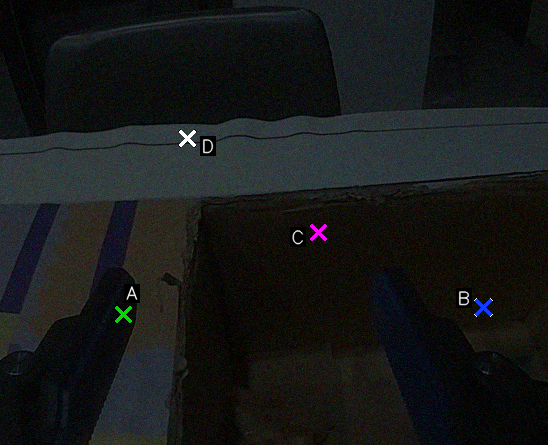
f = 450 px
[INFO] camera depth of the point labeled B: 11 inches
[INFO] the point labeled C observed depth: 9 inches
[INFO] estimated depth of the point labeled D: 20 inches
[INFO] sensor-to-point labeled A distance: 4 inches
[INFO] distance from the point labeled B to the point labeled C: 6 inches
